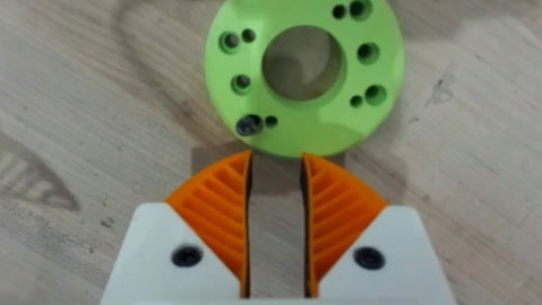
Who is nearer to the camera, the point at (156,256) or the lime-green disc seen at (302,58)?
The point at (156,256) is nearer.
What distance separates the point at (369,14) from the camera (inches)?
I'd estimate 6.9 in.
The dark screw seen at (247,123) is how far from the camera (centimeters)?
19.1 cm from the camera.
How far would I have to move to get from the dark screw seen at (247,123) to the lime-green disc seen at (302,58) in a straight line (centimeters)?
That's roughly 4.2 cm.
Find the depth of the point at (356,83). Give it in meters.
That's 0.184 m.
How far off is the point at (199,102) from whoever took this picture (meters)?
0.208 m or so.
